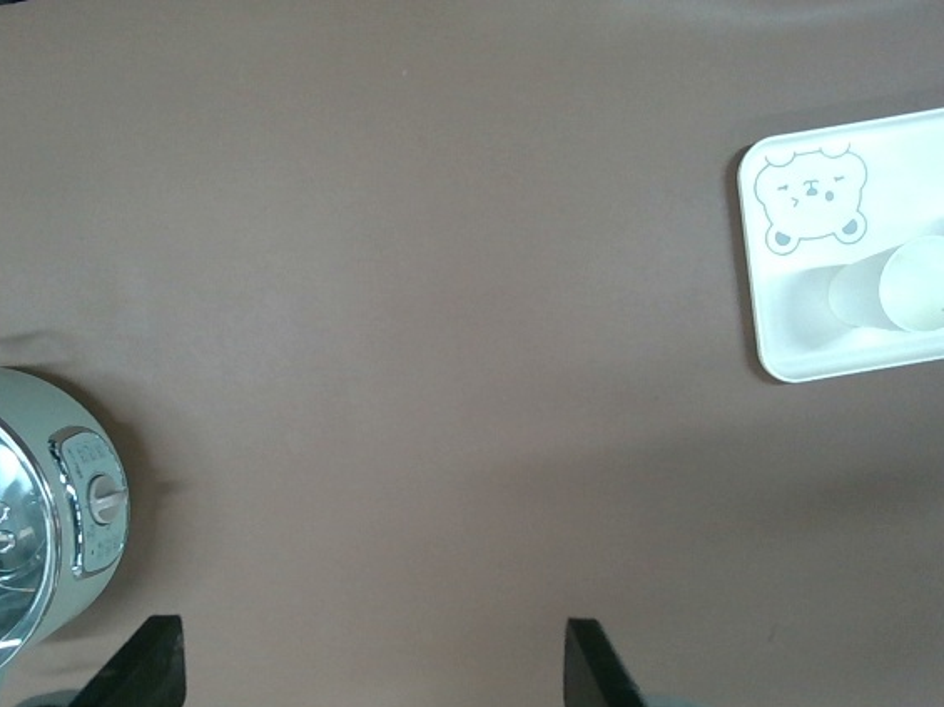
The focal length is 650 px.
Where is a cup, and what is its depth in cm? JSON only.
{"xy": [894, 288], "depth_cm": 50.4}
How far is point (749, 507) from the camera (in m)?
0.61
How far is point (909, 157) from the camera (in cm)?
57.9
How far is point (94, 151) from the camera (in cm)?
58.1
